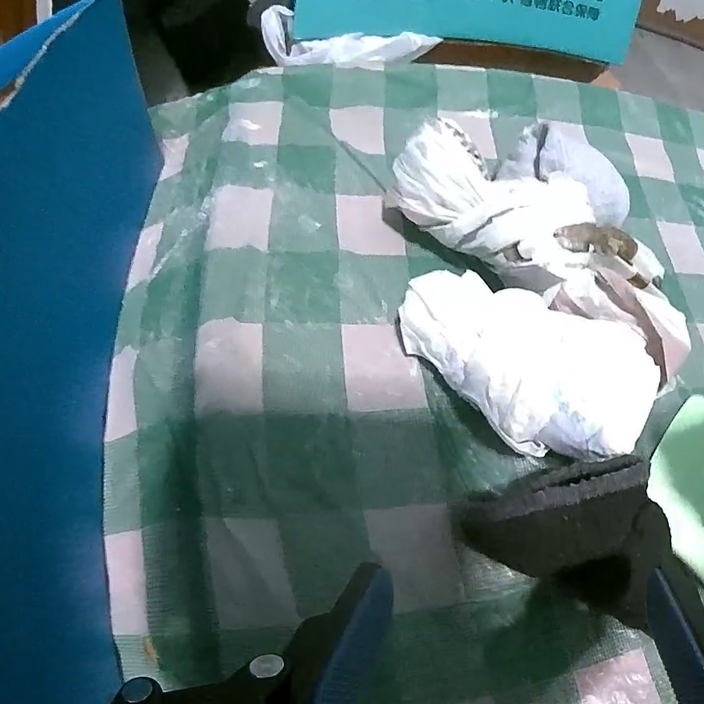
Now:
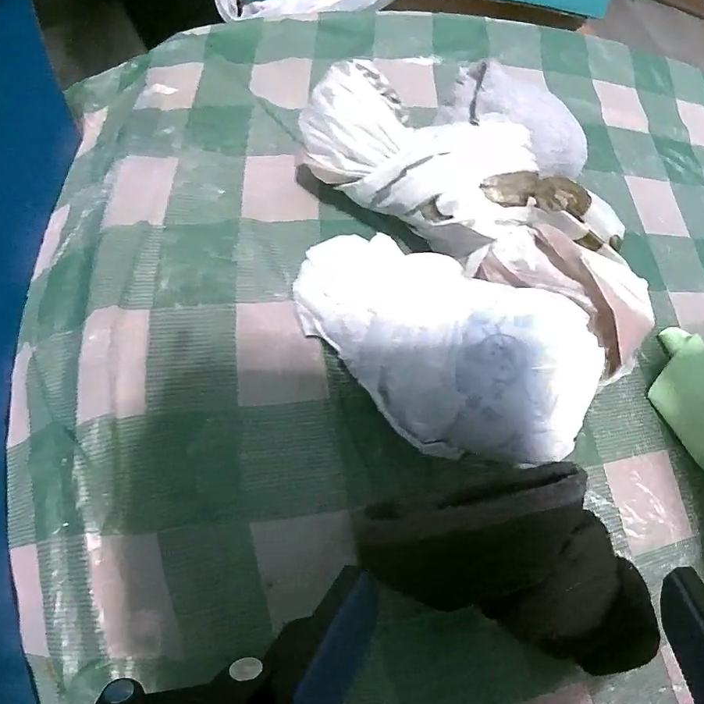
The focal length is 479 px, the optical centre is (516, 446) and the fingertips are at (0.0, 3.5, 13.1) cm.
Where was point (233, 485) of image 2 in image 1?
[347, 477]
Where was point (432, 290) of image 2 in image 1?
[526, 320]
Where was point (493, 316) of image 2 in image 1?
[578, 342]
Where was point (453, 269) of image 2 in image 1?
[540, 303]
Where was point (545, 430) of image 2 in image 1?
[619, 430]
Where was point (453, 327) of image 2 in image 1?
[546, 349]
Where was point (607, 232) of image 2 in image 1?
[651, 274]
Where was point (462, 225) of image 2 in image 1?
[539, 266]
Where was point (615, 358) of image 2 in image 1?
[663, 376]
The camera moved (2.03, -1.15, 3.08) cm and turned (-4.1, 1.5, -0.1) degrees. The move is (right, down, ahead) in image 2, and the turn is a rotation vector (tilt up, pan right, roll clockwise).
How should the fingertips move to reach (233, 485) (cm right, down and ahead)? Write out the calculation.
Same point in image 1: (347, 477)
Lens distortion: too large to triangulate
Depth ≈ 11.8 cm
Right of the camera ≈ -8.0 cm
Down from the camera ≈ 1.1 cm
From the fingertips = (right, down, depth) − fingertips = (-8.0, 1.1, 11.8) − (0.0, 3.5, 13.1) = (-8.0, -2.4, -1.3) cm
Is that point where the fingertips would close? no
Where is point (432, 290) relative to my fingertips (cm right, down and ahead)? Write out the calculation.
Same point in image 1: (526, 320)
Lens distortion: small
With the camera's turn undone = (526, 320) rotated by (4.1, -1.5, 0.1) degrees = (514, 283)
Shift in x = 514 − 432 = 82 px
Pixels from centre = 514 − 516 = -2 px
Depth = (focal length × move right − pixels from centre × move ahead) ÷ shift = (479 × 2.03 − (-2) × 3.08) ÷ 82 = (972.37 − (-6.16)) ÷ 82 = 978.53 ÷ 82 = 11.9 cm
Right of the camera ≈ -2.2 cm
Down from the camera ≈ -4.1 cm
From the fingertips = (right, down, depth) − fingertips = (-2.2, -4.1, 11.9) − (0.0, 3.5, 13.1) = (-2.2, -7.6, -1.2) cm
Is that point where the fingertips would close? no
